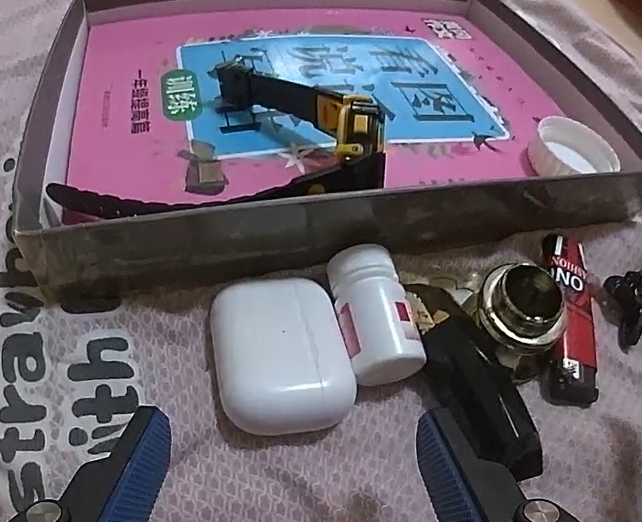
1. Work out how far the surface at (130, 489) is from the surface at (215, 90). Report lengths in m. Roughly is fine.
approx 0.21 metres
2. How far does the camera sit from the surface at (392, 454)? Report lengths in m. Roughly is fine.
Roughly 0.15 metres.
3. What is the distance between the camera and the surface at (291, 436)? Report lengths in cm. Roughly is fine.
It's about 15 centimetres away.
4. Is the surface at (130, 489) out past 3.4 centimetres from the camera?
yes
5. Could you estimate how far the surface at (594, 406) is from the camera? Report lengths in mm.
170 millimetres, roughly.
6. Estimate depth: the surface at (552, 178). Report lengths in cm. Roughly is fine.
Roughly 19 centimetres.
